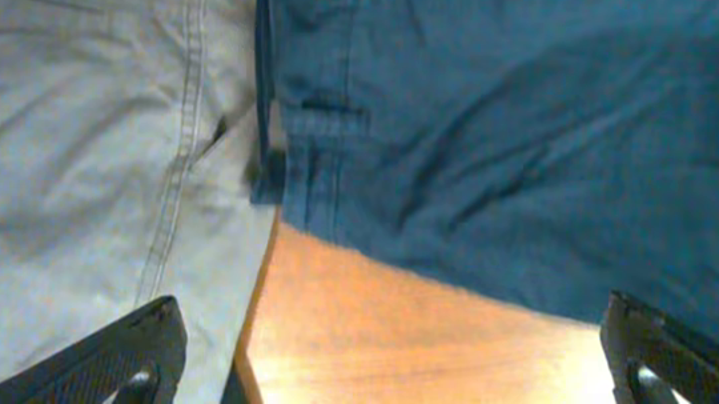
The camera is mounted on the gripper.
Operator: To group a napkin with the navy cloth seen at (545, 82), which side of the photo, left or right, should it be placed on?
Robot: Right.
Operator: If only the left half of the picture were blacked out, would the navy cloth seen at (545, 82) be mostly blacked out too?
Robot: No.
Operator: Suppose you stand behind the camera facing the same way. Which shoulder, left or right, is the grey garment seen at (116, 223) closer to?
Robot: Left.
